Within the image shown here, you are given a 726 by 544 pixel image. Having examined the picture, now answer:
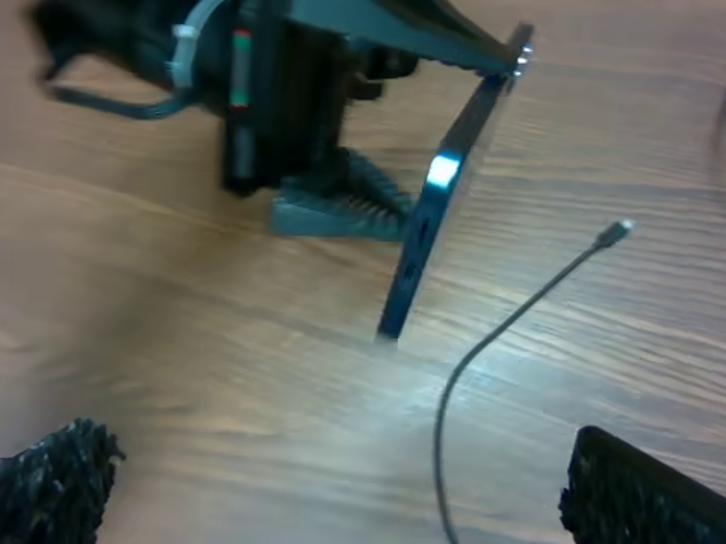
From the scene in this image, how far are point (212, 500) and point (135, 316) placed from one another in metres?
0.170

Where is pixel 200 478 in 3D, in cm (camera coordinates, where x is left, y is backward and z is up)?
(12.9, -38.1, -16.3)

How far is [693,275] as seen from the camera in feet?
1.229

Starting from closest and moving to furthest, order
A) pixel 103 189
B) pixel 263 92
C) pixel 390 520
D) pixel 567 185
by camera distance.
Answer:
pixel 263 92 < pixel 390 520 < pixel 567 185 < pixel 103 189

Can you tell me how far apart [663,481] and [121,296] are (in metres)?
0.447

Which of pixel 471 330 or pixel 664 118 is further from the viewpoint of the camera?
pixel 664 118

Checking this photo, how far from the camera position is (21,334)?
1.431 feet

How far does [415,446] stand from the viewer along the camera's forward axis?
0.368 meters

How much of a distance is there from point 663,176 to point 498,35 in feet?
0.629

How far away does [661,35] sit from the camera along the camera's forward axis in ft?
1.422

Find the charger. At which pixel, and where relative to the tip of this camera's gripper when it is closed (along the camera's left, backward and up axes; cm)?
(501, 327), offset (-11.0, -28.9, -0.8)

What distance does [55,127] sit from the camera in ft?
1.634

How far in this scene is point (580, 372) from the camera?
36.7 centimetres

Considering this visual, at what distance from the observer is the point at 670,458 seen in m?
0.344

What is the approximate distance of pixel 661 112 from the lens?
414mm

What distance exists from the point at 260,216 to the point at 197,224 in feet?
0.199

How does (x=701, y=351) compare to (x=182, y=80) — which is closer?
(x=182, y=80)

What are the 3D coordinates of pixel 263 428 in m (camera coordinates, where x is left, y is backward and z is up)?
(0.079, -0.386, -0.124)
